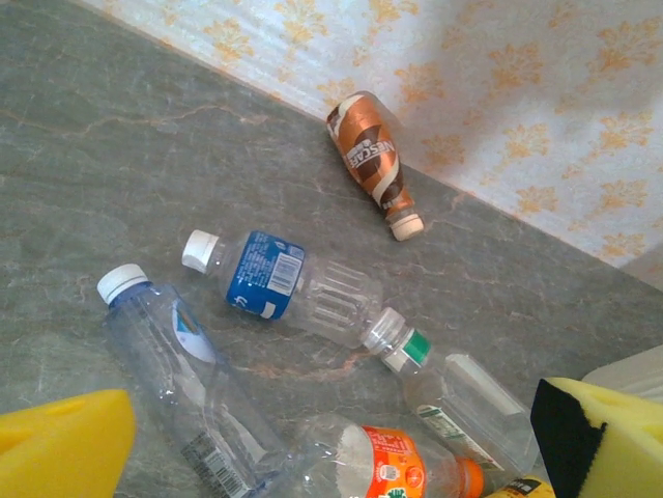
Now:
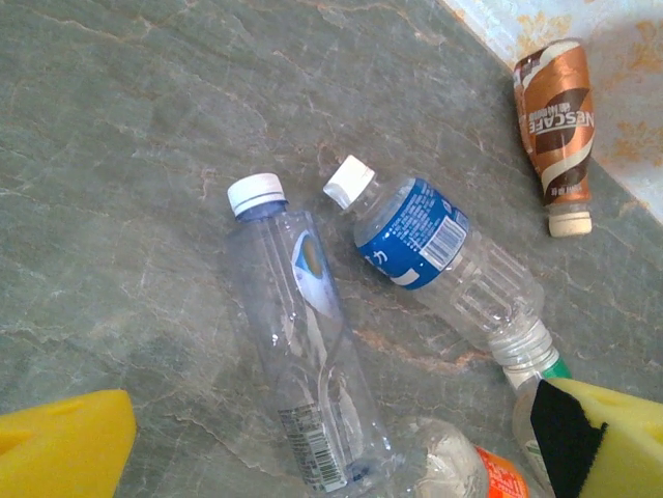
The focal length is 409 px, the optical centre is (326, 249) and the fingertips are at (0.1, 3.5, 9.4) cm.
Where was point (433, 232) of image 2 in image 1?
[272, 268]
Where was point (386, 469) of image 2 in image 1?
[285, 468]
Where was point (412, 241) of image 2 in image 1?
[258, 280]
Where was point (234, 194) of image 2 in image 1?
[102, 288]
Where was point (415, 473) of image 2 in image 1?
[309, 463]
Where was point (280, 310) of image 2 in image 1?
[169, 371]
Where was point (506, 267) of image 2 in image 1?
[343, 276]
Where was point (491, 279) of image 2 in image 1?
[333, 289]
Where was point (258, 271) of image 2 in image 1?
[145, 346]
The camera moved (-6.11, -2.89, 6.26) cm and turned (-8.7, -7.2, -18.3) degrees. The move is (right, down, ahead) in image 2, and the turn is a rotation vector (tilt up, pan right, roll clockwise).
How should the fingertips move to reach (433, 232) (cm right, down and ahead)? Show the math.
Same point in image 1: (272, 268)
Lens distortion: small
With the camera's turn undone = (272, 268) rotated by (8.7, 7.2, 18.3) degrees = (329, 197)
Shift in x = 329 - 433 = -104 px
Pixels from centre = 329 - 326 = 3 px
Depth = (focal length * move right - pixels from centre * move ahead) / shift = (409 * (-6.11) - 3 * 6.26) / (-104) = (-2498.99 - 18.78) / (-104) = -2517.77 / (-104) = 24.2 cm
Right of the camera = (x - centre x) * depth / focal length = (433 - 326) * 24.2 / 409 = 6.3 cm
Down from the camera = (y - centre y) * depth / focal length = (232 - 249) * 24.2 / 409 = -1.0 cm
From the fingertips = (right, down, depth) - fingertips = (6.3, -1.0, 24.2) - (0.1, 3.5, 9.4) = (6.2, -4.5, 14.8) cm
Would closing now pinch that exact spot? no
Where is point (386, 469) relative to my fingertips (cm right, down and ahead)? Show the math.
Same point in image 1: (285, 468)
Lens distortion: small
With the camera's turn undone = (285, 468) rotated by (8.7, 7.2, 18.3) degrees = (284, 378)
Shift in x = 284 - 386 = -102 px
Pixels from centre = 284 - 326 = -42 px
Depth = (focal length * move right - pixels from centre * move ahead) / shift = (409 * (-6.11) - (-42) * 6.26) / (-102) = (-2498.99 - (-262.92)) / (-102) = -2236.07 / (-102) = 21.9 cm
Right of the camera = (x - centre x) * depth / focal length = (386 - 326) * 21.9 / 409 = 3.2 cm
Down from the camera = (y - centre y) * depth / focal length = (469 - 249) * 21.9 / 409 = 11.8 cm
From the fingertips = (right, down, depth) - fingertips = (3.2, 11.8, 21.9) - (0.1, 3.5, 9.4) = (3.1, 8.3, 12.5) cm
Would closing now pinch that exact spot? no
